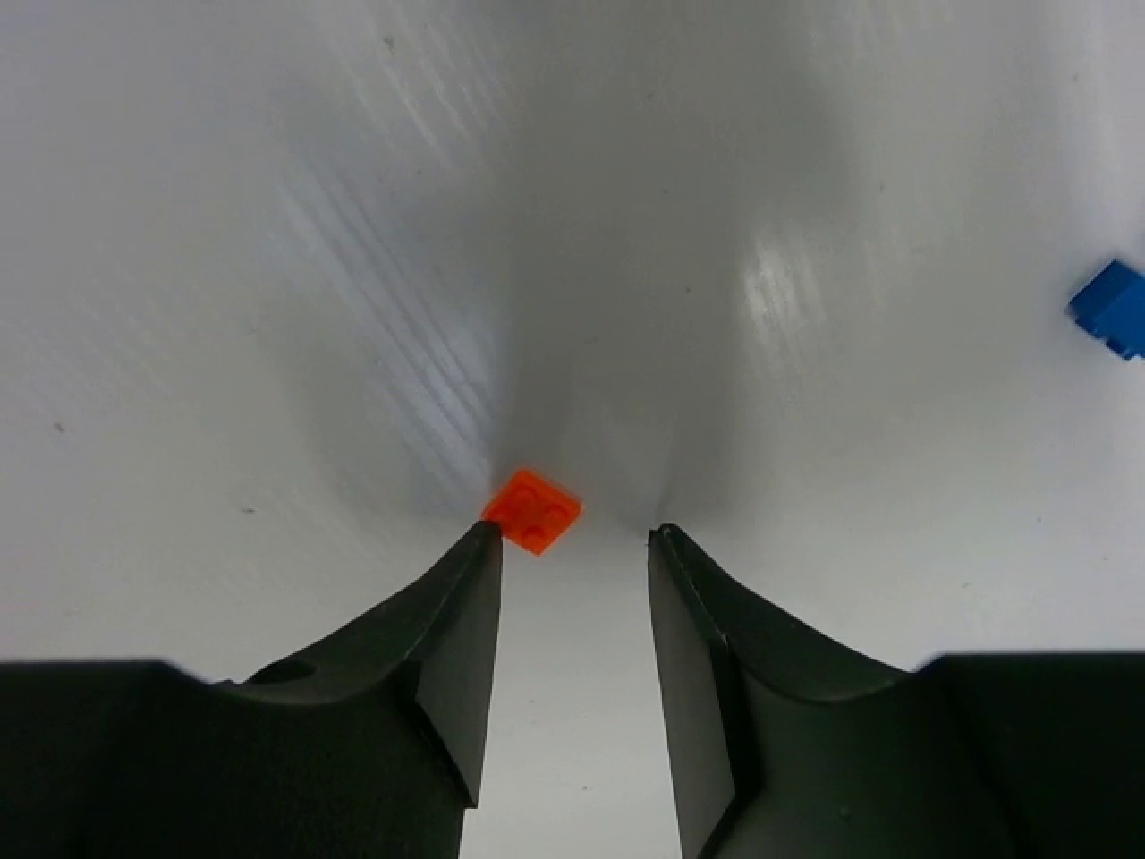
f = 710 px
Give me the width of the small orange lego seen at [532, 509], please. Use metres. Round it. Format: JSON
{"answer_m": 0.02}
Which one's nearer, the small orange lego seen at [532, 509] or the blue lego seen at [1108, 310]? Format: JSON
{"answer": "blue lego"}
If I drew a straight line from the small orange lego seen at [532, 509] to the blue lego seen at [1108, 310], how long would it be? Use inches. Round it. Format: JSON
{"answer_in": 4}
